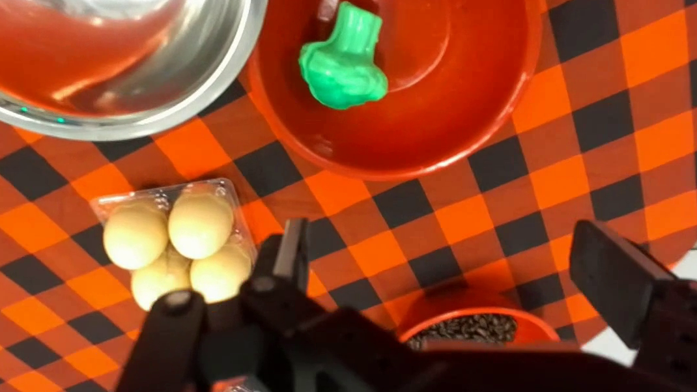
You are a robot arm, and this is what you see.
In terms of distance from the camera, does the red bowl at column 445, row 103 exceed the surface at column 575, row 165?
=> no
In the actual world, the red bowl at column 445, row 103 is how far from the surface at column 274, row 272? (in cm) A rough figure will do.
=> 22 cm
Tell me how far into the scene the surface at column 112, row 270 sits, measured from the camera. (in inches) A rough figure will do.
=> 17 in
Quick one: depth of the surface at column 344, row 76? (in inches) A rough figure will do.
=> 11 in
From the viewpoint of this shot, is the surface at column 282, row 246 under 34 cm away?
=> yes
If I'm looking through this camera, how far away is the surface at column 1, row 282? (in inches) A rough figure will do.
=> 17 in
